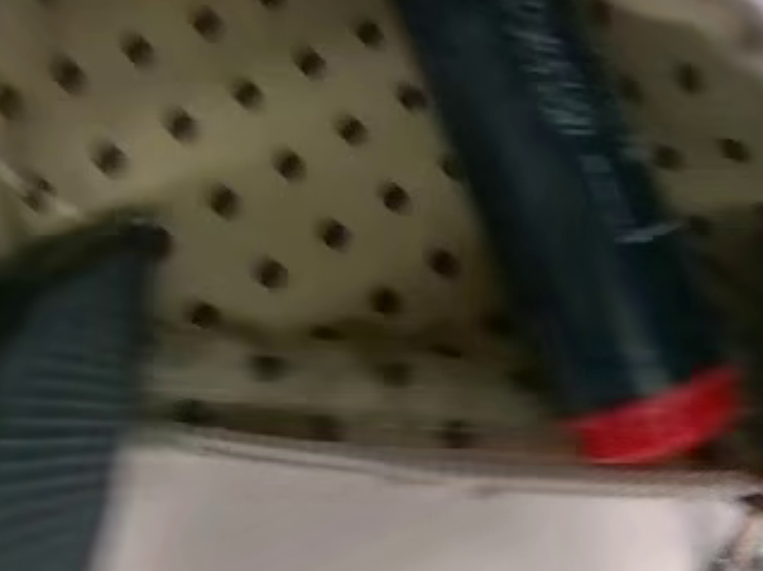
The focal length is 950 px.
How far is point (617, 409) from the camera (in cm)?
8.9
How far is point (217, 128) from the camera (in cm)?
10.9
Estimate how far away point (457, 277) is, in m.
0.107
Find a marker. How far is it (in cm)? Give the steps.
Position in the image: (541, 185)
Opposite edges: (464, 178), (619, 115)
Size in pixels = √((619 − 464)² + (178 − 115)²) = 167 px
True size ≈ 1.7 cm
Distance = focal length × true size ÷ size in pixels = 950 × 1.7 ÷ 167 = 9.7 cm
